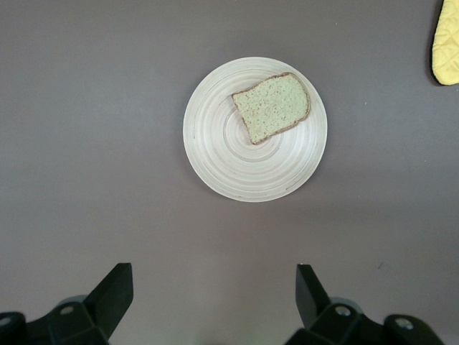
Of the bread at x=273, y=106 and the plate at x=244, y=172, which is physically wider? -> The plate.
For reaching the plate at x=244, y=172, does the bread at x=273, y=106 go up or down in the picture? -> Down.
